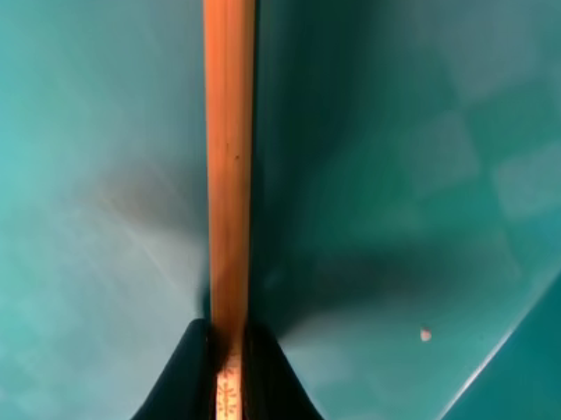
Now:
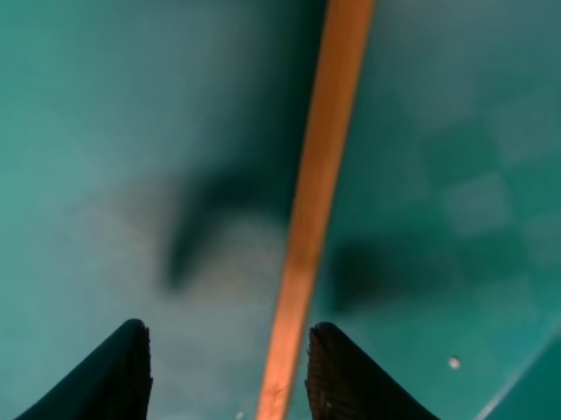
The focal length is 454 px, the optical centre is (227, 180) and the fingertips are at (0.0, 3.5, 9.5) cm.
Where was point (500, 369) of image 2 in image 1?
[480, 335]
